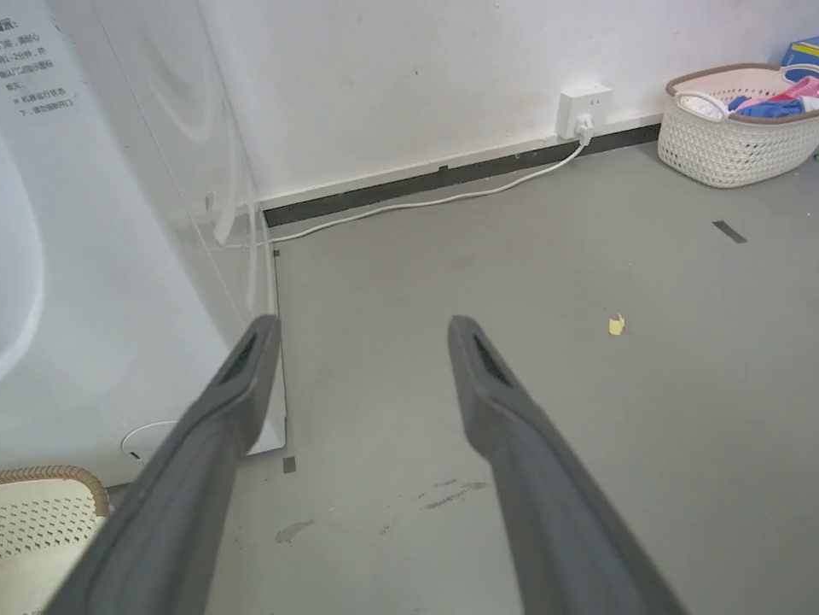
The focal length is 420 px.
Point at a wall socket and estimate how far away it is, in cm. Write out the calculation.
Location: (589, 96)
Edge pixels: (558, 111), (608, 111)
Span in the image = 608 − 558 = 50 px
Real span ≈ 10.1 cm
Distance from the camera = focal length × real span / span in the image = 420 × 10.1 / 50 = 84.8 cm
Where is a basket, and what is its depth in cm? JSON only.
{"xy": [733, 150], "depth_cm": 74.8}
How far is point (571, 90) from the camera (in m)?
0.827
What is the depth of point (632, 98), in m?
0.863
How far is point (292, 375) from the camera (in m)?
0.639
